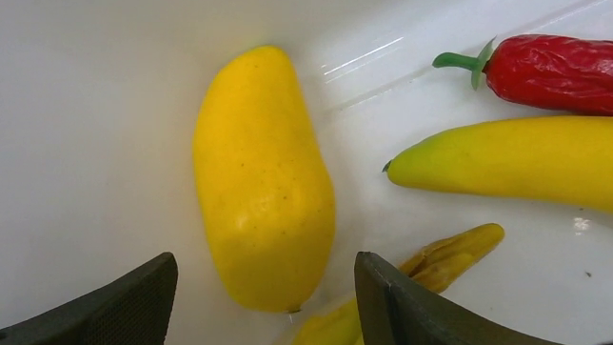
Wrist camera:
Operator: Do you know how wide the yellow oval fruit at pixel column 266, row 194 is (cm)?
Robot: 5.8cm
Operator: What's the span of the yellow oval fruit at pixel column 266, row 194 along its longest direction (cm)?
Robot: 11.4cm
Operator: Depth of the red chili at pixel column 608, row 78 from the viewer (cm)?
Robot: 13.7cm
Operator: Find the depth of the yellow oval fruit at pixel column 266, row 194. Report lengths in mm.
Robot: 168mm
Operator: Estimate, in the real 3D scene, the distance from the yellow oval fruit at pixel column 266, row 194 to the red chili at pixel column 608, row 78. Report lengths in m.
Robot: 0.126m
